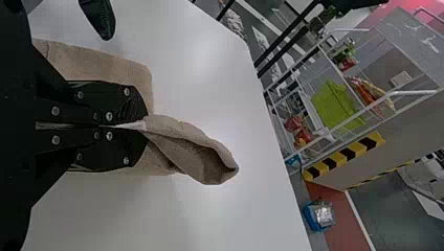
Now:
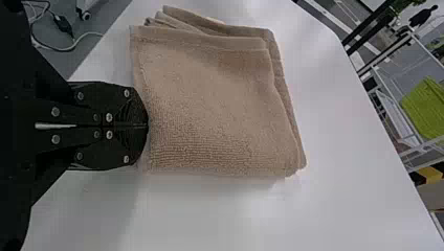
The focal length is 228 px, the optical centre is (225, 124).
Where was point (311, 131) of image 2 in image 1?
[193, 118]
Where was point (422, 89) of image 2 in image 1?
[325, 88]
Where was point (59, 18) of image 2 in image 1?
out of view
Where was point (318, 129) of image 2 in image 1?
[201, 116]
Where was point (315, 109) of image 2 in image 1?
[202, 102]
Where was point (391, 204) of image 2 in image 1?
[254, 169]
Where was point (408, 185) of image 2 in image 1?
[277, 157]
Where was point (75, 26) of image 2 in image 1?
out of view
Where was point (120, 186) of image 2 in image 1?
hidden
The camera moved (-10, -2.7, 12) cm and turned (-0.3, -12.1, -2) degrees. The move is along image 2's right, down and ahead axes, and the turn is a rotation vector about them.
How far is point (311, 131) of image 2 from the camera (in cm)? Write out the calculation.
Match in image 1: (193, 118)
Lens distortion: small
Corrected for the turn = (193, 118) rotated by (0.3, 12.1, 2) degrees = (242, 117)
Shift in x = 242 − 311 = -69 px
Pixels from centre = 242 − 225 = 17 px
Depth = (focal length × move right − pixels from centre × move ahead) ÷ shift = (228 × (-10) − 17 × 12) ÷ (-69) = (-2280 − 204) ÷ (-69) = -2484 ÷ (-69) = 36.0 cm
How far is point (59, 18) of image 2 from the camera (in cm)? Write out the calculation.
Match in image 1: out of view, so can't triangulate
Depth ≈ 118.4 cm
